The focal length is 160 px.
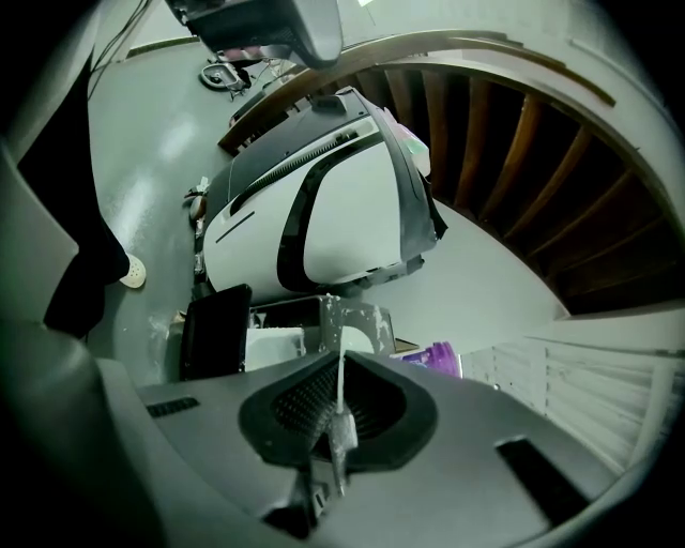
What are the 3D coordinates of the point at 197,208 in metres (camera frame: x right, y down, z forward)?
(-0.733, -0.318, 0.624)

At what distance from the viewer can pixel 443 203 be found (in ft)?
4.627

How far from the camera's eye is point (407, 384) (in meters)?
0.061

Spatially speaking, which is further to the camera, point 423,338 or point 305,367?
point 423,338

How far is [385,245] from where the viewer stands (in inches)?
15.67

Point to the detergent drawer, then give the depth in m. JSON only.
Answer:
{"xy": [272, 348], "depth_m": 0.161}

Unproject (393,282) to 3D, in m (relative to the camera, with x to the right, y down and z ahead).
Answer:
(0.498, 0.109, 1.521)

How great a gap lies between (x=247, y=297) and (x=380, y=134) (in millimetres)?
454

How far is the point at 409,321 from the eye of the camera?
4.626 ft

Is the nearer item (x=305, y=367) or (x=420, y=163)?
(x=305, y=367)

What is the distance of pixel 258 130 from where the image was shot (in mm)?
867

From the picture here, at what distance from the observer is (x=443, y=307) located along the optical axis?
1.295 meters

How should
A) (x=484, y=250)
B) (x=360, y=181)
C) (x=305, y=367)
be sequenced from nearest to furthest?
(x=305, y=367), (x=360, y=181), (x=484, y=250)

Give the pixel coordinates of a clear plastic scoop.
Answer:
(348, 328)

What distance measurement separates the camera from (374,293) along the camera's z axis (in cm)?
157.5

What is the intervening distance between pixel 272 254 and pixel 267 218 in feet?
0.344

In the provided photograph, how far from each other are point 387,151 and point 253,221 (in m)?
0.425

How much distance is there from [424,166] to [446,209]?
1192 millimetres

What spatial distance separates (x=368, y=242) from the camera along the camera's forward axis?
39.4cm
